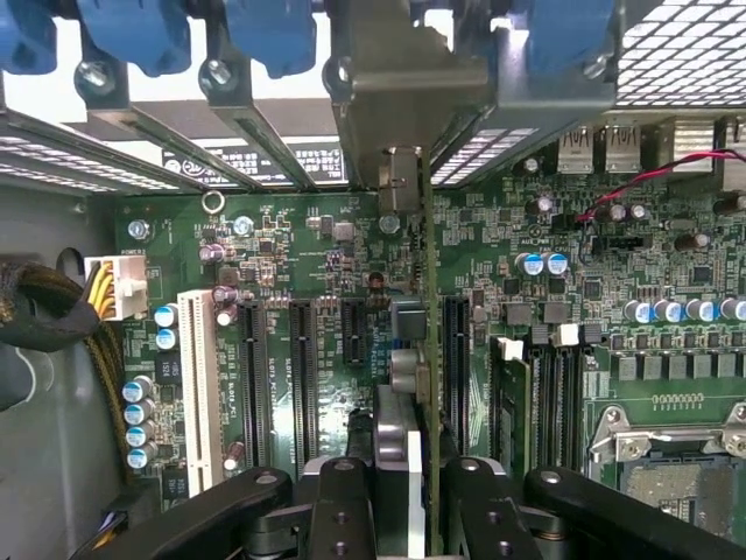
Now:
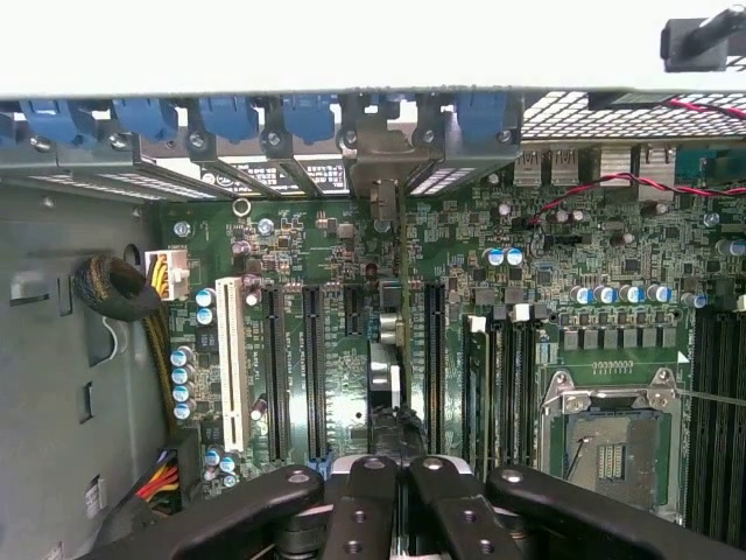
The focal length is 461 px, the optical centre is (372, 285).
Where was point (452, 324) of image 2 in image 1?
[477, 349]
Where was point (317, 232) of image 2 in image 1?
[308, 233]
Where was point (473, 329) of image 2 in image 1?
[507, 356]
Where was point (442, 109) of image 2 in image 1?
[493, 24]
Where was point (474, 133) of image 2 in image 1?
[549, 59]
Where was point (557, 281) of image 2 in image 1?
[609, 295]
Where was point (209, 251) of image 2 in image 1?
[173, 257]
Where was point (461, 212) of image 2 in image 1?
[488, 208]
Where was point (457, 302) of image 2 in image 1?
[483, 321]
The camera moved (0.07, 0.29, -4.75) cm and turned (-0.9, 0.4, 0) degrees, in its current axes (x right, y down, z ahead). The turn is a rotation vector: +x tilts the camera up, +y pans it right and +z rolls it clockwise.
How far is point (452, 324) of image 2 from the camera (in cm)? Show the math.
In image 1: (477, 349)
Lens distortion: small
Corrected for the turn = (477, 349) rotated by (0.9, -0.4, 0) degrees = (473, 342)
Parallax in x = 473 − 452 = 21 px
Pixels from centre = 473 − 372 = 101 px
Depth = (focal length × move right − pixels from centre × move ahead) ÷ parallax = (461 × 0.07 − 101 × (-4.75)) ÷ 21 = (32.27 − (-479.75)) ÷ 21 = 512.02 ÷ 21 = 24.4 cm
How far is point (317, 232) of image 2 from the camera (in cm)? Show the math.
In image 1: (308, 233)
Lens distortion: small
Corrected for the turn = (308, 233) rotated by (0.9, -0.4, 0) degrees = (305, 226)
Parallax in x = 305 − 317 = -12 px
Pixels from centre = 305 − 372 = -67 px
Depth = (focal length × move right − pixels from centre × move ahead) ÷ parallax = (461 × 0.07 − (-67) × (-4.75)) ÷ (-12) = (32.27 − 318.25) ÷ (-12) = -285.98 ÷ (-12) = 23.8 cm
